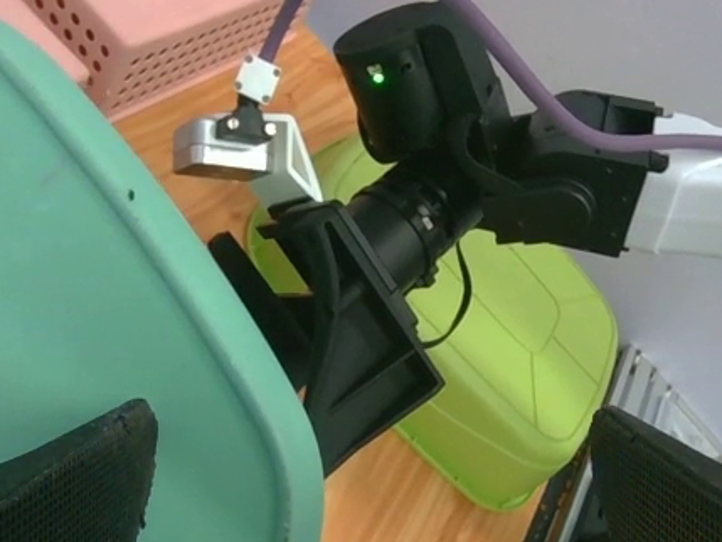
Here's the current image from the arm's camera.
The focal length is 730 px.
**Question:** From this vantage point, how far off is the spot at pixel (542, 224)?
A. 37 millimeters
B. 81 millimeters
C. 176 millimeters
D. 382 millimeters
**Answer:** D. 382 millimeters

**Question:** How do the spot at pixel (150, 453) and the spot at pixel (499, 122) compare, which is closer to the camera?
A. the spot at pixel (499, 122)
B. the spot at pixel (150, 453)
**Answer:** B. the spot at pixel (150, 453)

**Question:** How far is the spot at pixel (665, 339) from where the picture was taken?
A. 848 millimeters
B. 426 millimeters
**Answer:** A. 848 millimeters

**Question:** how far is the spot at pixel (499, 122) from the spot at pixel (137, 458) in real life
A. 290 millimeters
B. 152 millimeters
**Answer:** A. 290 millimeters

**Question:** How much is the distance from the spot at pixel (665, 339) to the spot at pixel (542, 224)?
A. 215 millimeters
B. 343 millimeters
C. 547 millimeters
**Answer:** C. 547 millimeters

